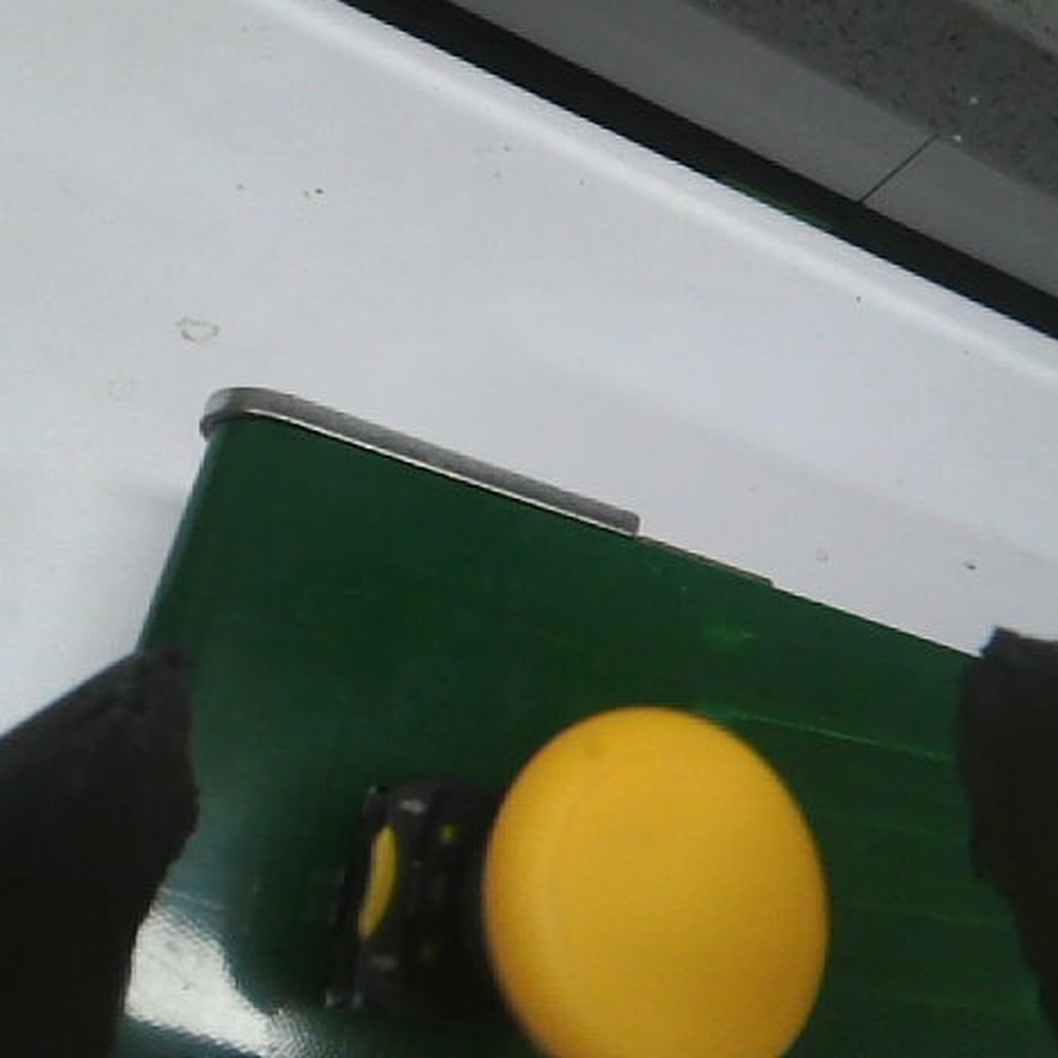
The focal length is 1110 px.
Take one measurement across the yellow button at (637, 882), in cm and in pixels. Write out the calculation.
Real size ~ 4.3 cm
Edge pixels: (485, 882), (823, 882)
Size in the image = 823 - 485 = 338 px
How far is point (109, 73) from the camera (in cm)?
28.0
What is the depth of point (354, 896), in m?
0.16
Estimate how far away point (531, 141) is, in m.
0.33
